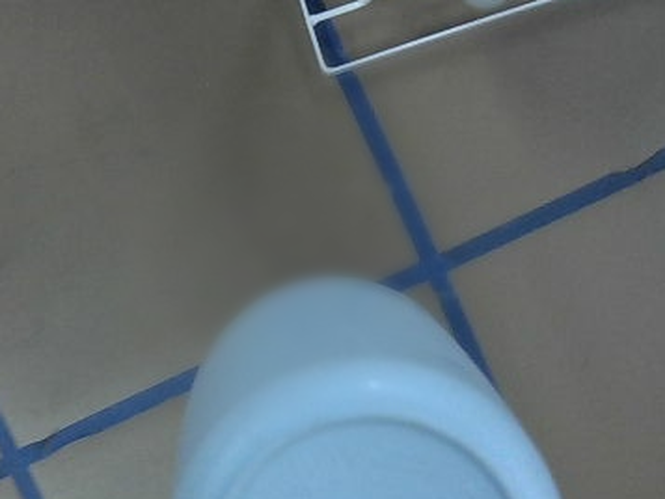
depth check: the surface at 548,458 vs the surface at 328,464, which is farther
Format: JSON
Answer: {"answer": "surface at 548,458"}
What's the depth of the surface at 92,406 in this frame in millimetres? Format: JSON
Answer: {"answer_mm": 443}
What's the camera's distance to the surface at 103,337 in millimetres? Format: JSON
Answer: {"answer_mm": 441}
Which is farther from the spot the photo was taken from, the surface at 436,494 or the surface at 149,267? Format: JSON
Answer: {"answer": "surface at 149,267"}
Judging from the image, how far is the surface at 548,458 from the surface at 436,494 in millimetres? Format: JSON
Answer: {"answer_mm": 348}
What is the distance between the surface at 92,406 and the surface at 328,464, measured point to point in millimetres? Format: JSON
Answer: {"answer_mm": 341}
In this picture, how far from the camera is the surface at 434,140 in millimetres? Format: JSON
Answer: {"answer_mm": 442}
